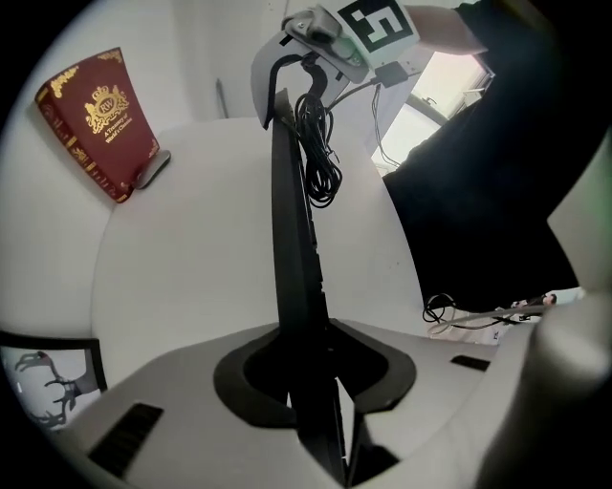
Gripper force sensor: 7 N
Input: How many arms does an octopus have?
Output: Eight arms
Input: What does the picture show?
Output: A gripper holds a long black object with a coiled cable over a white table, with a dark red book standing nearby and a second gripper with a square marker at the other end.
Input: The keyboard at <292, 239> — depth?
Output: 3.5 inches
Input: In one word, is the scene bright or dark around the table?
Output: Bright
Input: Determine whether pixel <211, 217> is positioned at a distance of less than 3.6 inches from the camera.
Output: no
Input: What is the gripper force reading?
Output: 7 N
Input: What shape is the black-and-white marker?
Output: It is square.
Input: Is it the case that pixel <295, 135> lies farther from the camera than pixel <340, 292>?
Output: no
